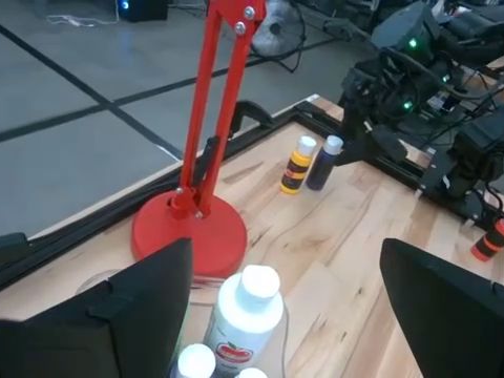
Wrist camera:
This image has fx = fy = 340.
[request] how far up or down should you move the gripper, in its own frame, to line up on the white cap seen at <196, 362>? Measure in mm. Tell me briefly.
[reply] Move 142 millimeters down.
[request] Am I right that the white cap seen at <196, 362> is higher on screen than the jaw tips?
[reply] No.
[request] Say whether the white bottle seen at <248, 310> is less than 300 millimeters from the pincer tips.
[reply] Yes.
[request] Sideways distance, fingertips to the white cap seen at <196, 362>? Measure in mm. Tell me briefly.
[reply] It's 58 millimeters to the left.
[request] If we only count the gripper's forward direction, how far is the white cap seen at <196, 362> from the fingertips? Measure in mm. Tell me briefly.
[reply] Estimated 89 millimeters.
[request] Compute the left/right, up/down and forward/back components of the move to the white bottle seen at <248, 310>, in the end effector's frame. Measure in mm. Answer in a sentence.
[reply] Move 21 millimeters to the left, 102 millimeters down and 96 millimeters forward.
